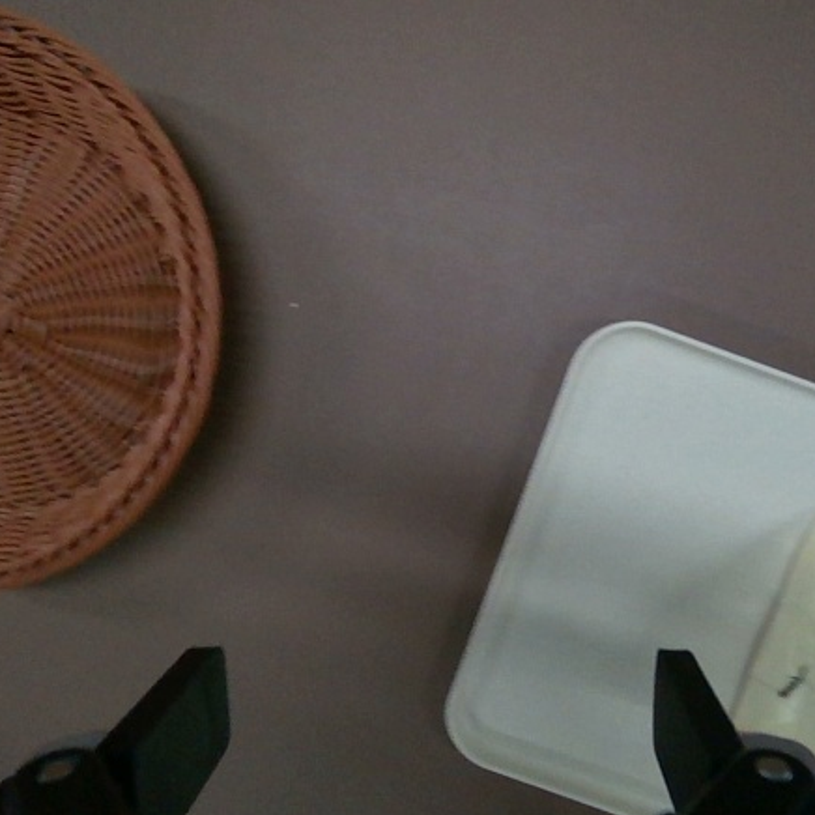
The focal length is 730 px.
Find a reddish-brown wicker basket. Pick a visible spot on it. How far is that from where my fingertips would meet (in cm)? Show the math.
Where the fingertips would meet: at (446, 658), depth: about 16.3 cm
Reddish-brown wicker basket: at (10, 343), depth: about 39.6 cm
Ahead = object depth - fingertip depth = 39.6 - 16.3 = 23.3 cm
Right of the fingertips: about -25.8 cm
Down from the fingertips: about -9.8 cm
Total distance = sqrt(ahead^2 + right^2 + down^2) = sqrt(23.3^2 + (-25.8)^2 + (-9.8)^2) = 36.1 cm
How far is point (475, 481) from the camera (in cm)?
40.3
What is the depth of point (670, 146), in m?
0.38
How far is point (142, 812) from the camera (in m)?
0.11
